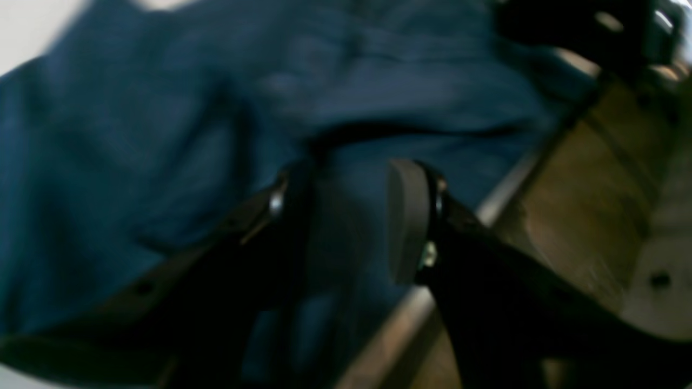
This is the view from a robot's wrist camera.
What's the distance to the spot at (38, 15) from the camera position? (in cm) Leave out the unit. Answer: 12.4
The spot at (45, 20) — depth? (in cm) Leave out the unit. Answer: 12.5
